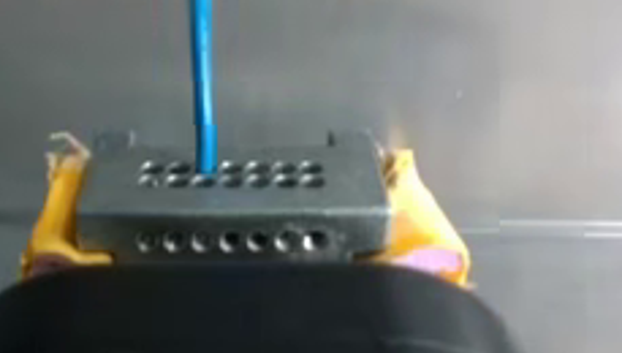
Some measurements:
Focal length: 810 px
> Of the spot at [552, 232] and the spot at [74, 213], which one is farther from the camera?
the spot at [552, 232]
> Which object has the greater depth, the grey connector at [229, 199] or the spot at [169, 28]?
the spot at [169, 28]
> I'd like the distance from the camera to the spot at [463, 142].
approx. 9.0 inches
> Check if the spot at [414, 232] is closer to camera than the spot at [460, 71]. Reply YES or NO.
YES
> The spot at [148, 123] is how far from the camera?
approx. 9.1 inches
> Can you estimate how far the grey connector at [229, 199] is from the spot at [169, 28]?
approx. 5.0 inches
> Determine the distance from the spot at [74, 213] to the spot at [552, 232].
approx. 5.9 inches
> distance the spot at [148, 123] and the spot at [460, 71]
approx. 3.4 inches
